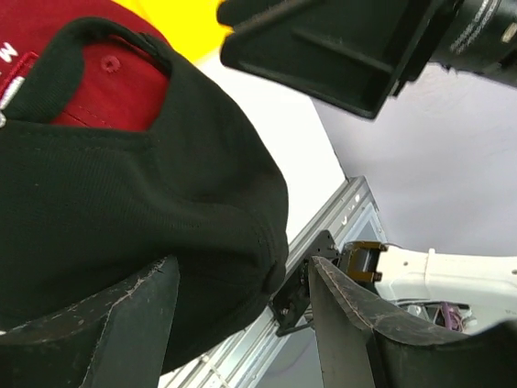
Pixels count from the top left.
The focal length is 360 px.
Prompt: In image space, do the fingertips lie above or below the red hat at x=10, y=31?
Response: below

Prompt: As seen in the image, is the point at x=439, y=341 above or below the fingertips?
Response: below

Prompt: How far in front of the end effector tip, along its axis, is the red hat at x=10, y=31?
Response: about 6.6 cm

